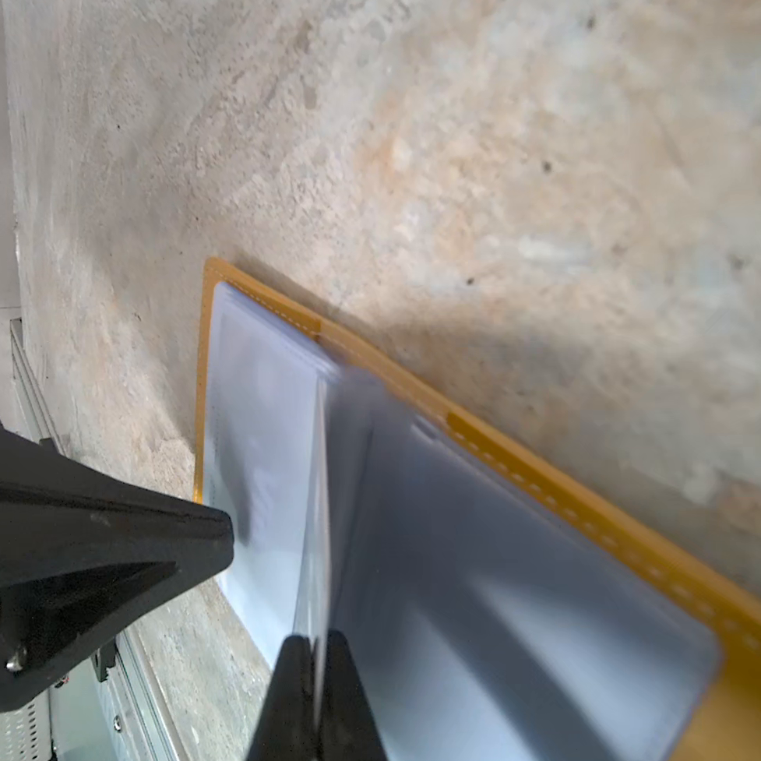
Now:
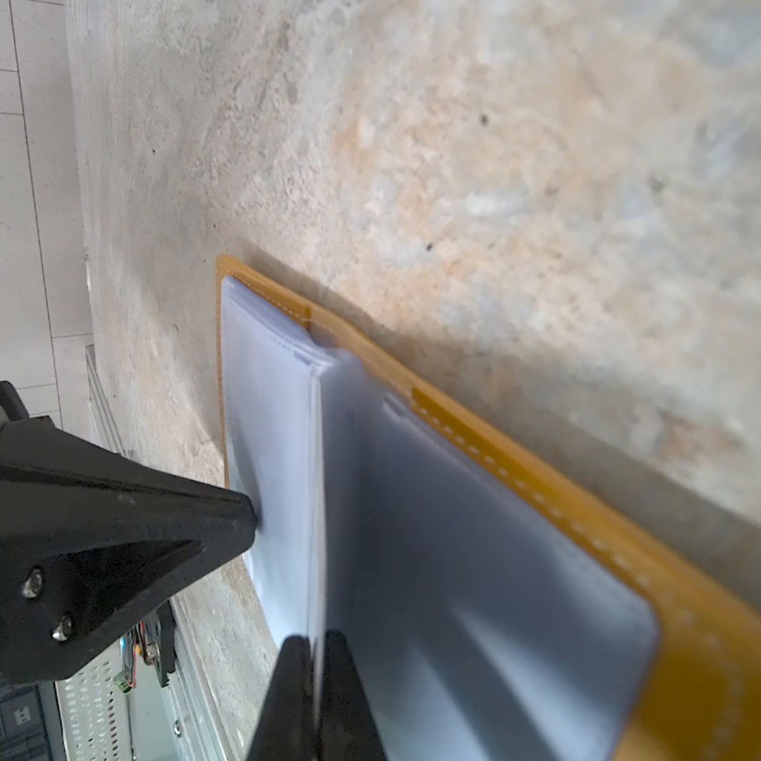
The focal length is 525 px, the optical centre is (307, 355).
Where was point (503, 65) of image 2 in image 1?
[574, 118]
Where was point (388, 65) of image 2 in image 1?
[435, 91]
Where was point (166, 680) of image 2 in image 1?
[105, 675]
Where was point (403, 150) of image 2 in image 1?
[447, 180]
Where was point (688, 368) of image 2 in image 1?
[753, 435]
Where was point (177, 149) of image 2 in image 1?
[151, 130]
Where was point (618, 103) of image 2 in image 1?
[702, 178]
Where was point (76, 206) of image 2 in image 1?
[4, 168]
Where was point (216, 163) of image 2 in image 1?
[203, 153]
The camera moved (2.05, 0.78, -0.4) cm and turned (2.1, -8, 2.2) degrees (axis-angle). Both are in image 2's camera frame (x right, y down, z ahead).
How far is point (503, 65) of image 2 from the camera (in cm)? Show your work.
Match in image 1: (574, 118)
Lens distortion: small, but non-square pixels can throw off triangulation
Depth ~ 7.8 cm
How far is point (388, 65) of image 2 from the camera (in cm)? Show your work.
Match in image 1: (435, 91)
Lens distortion: small, but non-square pixels can throw off triangulation
Depth ~ 10.0 cm
